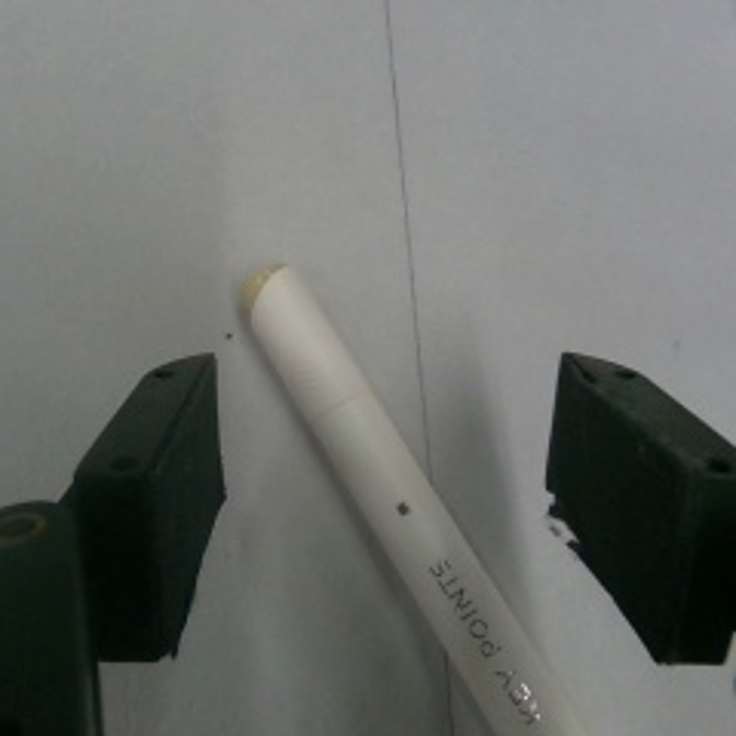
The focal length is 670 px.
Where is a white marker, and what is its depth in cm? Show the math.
Pixel: (516, 685)
Edge pixels: (374, 531), (434, 494)
Span in the image = √((434 − 374)² + (531 − 494)²) = 70 px
True span ≈ 1.2 cm
Depth = focal length × true span ÷ span in the image = 670 × 1.2 ÷ 70 = 11.5 cm
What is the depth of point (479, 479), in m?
0.12
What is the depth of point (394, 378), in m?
0.13
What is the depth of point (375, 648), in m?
0.12
